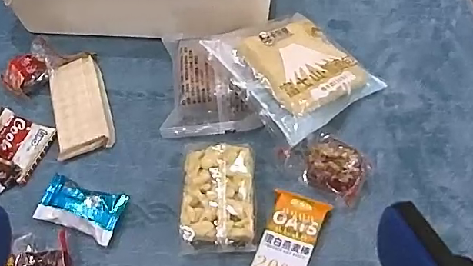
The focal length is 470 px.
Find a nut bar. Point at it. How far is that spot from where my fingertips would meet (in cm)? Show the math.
Where the fingertips would meet: pixel (197, 200), depth ≈ 12.9 cm
Nut bar: pixel (220, 204), depth ≈ 37.6 cm
Ahead = object depth - fingertip depth = 37.6 - 12.9 = 24.7 cm
Right of the fingertips ≈ 2.1 cm
Down from the fingertips ≈ 7.3 cm
Distance = sqrt(ahead^2 + right^2 + down^2) = sqrt(24.7^2 + 2.1^2 + 7.3^2) = 25.8 cm
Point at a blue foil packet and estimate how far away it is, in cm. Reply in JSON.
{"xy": [81, 208], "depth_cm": 40.1}
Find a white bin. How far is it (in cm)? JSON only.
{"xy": [147, 4], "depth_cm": 48.0}
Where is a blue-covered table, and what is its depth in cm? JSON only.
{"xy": [424, 81], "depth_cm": 45.9}
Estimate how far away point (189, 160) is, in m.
0.411
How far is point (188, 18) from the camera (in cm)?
48.9
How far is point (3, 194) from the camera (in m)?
0.432
